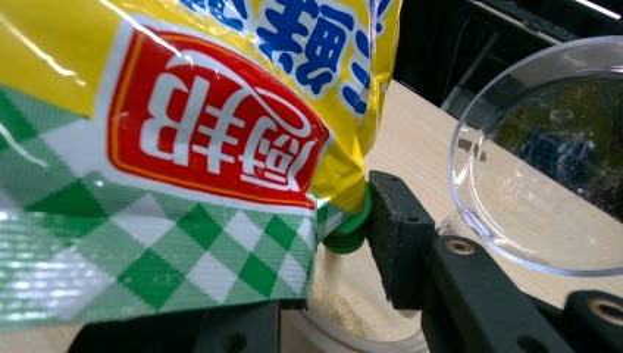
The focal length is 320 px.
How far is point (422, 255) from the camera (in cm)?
7.8
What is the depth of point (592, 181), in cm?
11.5
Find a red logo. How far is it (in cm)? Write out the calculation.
Position in the image: (216, 134)
Edges: (113, 93), (322, 145)
Span in pixels = sqrt((322 - 113)^2 + (145 - 93)^2) = 215 px
Physical span: about 4.1 cm
Distance from the camera = focal length * physical span / span in pixels = 320 * 4.1 / 215 = 6.1 cm
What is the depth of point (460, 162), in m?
0.141
